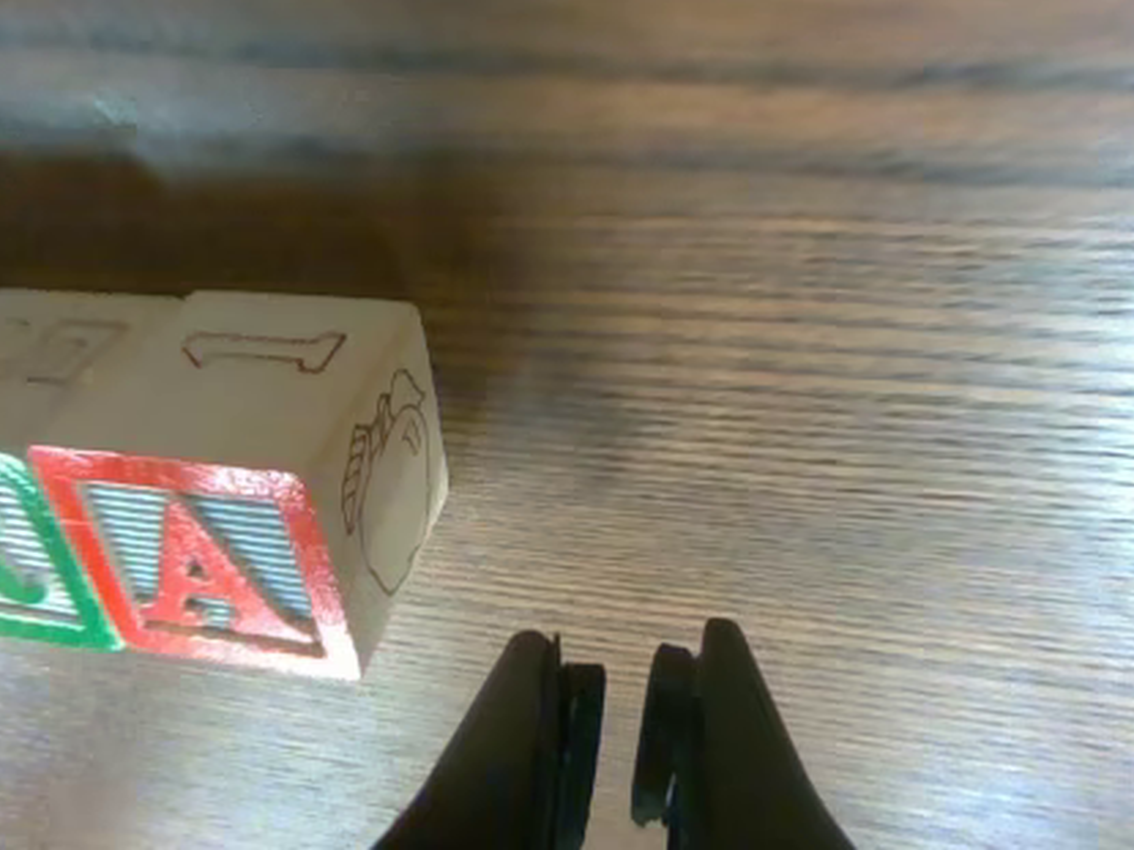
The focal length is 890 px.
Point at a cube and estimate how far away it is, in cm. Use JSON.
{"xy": [241, 471], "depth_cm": 8.0}
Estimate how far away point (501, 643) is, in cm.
13.6
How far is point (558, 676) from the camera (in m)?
0.086
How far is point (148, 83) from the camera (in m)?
0.095
